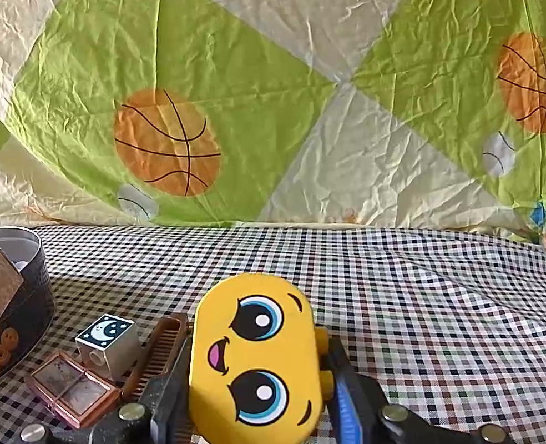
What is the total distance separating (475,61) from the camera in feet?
1.26

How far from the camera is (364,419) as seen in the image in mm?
71

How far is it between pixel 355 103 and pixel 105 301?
1.254 feet

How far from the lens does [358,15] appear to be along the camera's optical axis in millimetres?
381

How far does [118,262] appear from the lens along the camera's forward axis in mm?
393

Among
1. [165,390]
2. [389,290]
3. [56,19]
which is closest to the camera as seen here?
[165,390]

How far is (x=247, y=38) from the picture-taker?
0.40 meters

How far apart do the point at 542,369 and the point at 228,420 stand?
28.2cm

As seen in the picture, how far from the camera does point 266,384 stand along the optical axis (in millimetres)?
86

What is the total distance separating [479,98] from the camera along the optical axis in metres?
0.40

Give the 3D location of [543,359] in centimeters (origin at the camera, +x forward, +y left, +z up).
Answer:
(21.3, -24.3, -11.3)

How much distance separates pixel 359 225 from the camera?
490 mm

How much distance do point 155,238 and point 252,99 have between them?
232mm

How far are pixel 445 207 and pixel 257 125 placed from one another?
0.951 ft

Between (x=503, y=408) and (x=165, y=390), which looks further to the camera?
(x=503, y=408)

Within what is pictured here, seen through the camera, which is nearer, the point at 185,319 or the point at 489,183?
the point at 185,319

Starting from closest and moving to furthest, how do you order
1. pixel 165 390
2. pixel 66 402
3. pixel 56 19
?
pixel 165 390, pixel 66 402, pixel 56 19

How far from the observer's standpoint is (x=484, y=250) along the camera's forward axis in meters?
0.39

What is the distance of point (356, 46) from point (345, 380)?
1.389 ft

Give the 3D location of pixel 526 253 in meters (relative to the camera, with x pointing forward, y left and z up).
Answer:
(0.381, -0.358, -0.032)

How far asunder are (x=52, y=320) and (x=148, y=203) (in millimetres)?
259

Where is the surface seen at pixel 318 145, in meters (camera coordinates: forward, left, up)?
(0.449, -0.061, 0.103)

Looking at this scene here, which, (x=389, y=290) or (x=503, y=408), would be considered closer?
(x=503, y=408)
